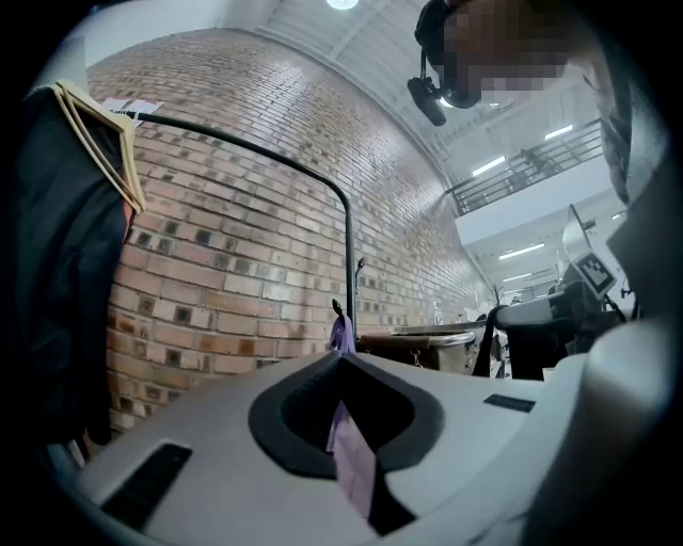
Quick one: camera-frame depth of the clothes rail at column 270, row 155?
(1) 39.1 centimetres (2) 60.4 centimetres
(1)
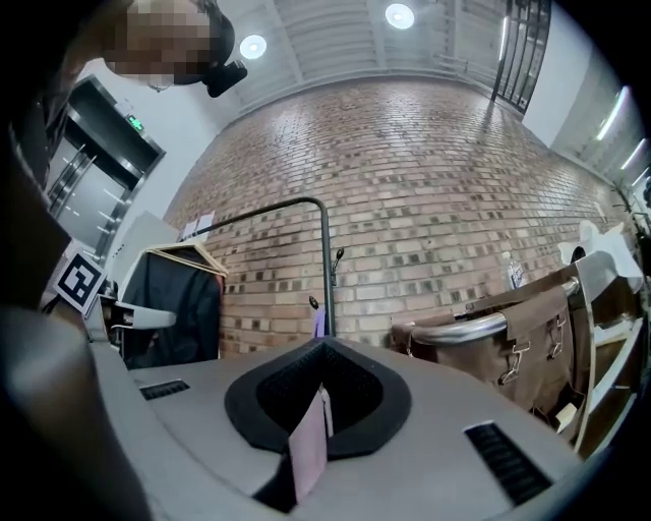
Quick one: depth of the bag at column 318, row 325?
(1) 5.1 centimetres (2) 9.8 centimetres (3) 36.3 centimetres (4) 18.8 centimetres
(3)
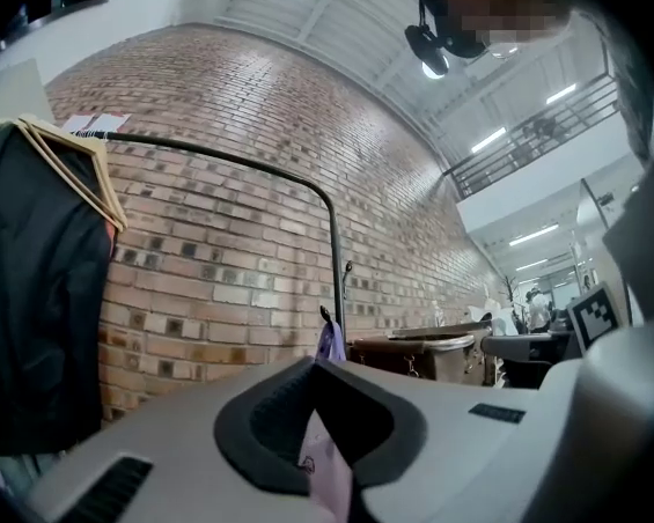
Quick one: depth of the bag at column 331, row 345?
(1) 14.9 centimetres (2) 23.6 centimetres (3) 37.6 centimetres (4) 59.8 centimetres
(3)
